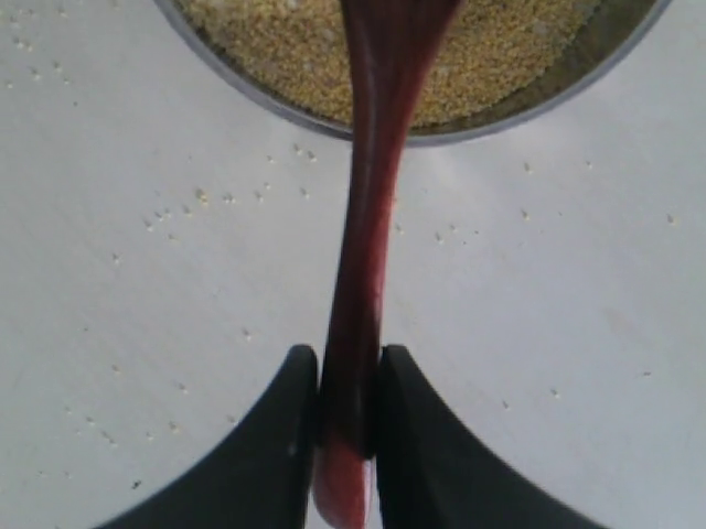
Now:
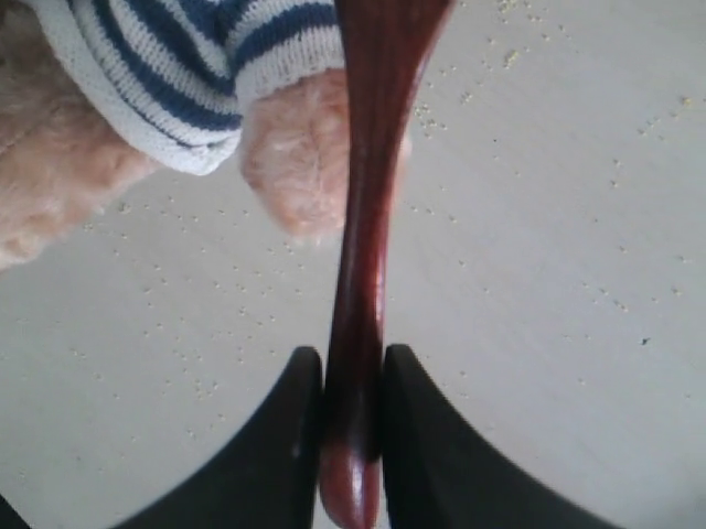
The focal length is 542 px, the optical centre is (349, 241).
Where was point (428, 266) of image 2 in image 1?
out of view
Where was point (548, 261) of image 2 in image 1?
[25, 376]
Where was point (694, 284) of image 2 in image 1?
[195, 420]
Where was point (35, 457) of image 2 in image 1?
out of view
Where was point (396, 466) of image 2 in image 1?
on the gripper
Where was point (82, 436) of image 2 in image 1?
out of view
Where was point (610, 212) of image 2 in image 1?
[105, 320]
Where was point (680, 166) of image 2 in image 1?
[189, 275]
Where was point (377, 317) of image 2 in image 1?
moved
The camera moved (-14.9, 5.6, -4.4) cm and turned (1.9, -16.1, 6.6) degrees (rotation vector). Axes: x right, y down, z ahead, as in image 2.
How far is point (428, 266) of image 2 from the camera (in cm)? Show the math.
Same point in image 1: out of view, so can't triangulate
Estimated depth ≈ 28.0 cm
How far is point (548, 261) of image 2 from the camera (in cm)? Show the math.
Same point in image 1: (25, 376)
Lens distortion: small
With the camera's turn undone = (25, 376) rotated by (-1.9, 16.1, -6.6) degrees = (220, 404)
Disparity in x = 220 − 548 = -328 px
Pixels from centre = 220 − 349 = -129 px
Depth = (focal length × move right − pixels from centre × move ahead) / disparity = (542 × (-14.9) − (-129) × (-4.4)) / (-328) = (-8075.8 − 567.6) / (-328) = -8643.4 / (-328) = 26.4 cm
